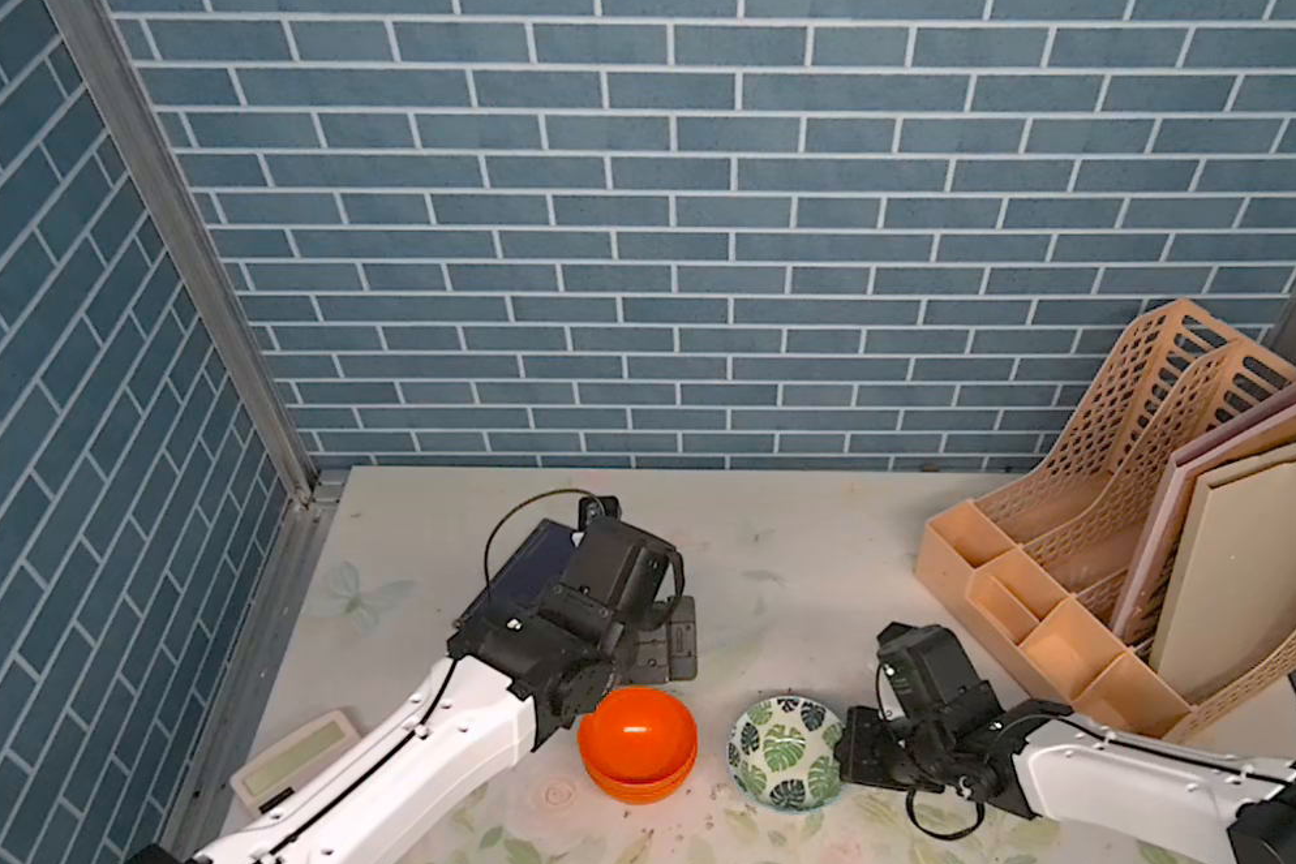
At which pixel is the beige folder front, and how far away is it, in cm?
(1266, 536), 96.5 cm
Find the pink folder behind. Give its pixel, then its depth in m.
(1140, 604), 0.940 m
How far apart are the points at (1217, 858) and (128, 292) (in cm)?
103.1
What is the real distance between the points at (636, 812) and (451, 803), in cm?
43.5
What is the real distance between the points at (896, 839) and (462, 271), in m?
0.748
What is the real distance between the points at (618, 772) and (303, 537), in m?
0.567
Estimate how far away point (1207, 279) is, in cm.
105.8
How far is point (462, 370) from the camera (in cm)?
114.0
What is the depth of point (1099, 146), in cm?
93.9
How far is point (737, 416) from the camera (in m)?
1.201
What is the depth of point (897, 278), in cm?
104.9
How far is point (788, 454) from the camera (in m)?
1.247
